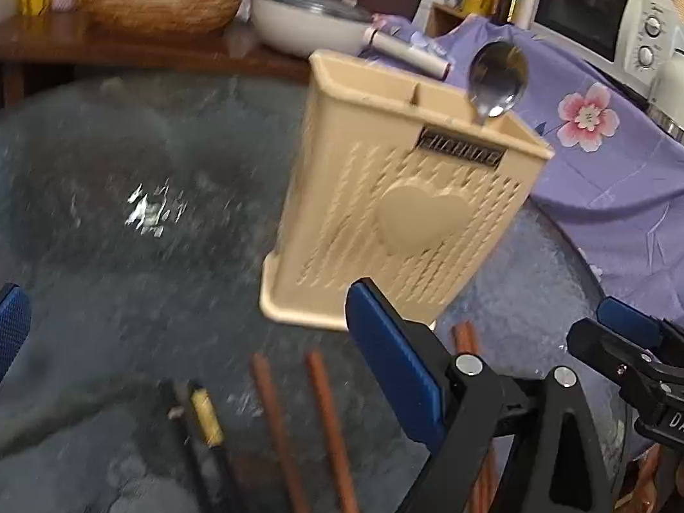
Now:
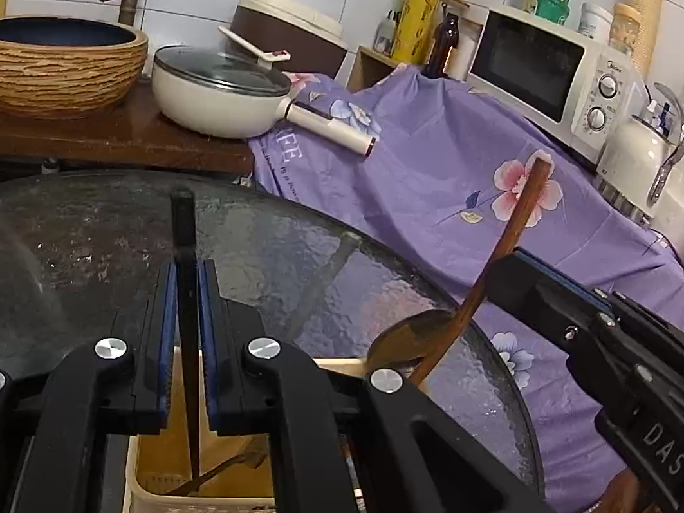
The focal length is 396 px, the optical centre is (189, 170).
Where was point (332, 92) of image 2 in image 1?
[410, 29]
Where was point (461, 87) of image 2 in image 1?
[526, 34]
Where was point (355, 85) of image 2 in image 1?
[431, 34]
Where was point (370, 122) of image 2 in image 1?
[446, 54]
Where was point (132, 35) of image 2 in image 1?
out of view
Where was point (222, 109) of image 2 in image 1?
[316, 32]
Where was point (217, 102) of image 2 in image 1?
[312, 25]
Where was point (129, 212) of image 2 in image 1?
[242, 97]
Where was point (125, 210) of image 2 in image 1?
[238, 96]
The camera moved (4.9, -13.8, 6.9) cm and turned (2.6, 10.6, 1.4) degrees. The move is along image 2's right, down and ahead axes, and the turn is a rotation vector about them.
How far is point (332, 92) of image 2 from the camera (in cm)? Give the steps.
Same point in image 1: (410, 29)
Lens distortion: too large to triangulate
Depth by eye: about 80.5 cm
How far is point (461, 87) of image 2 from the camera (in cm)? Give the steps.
Same point in image 1: (526, 34)
Lens distortion: too large to triangulate
Depth by eye: about 80.7 cm
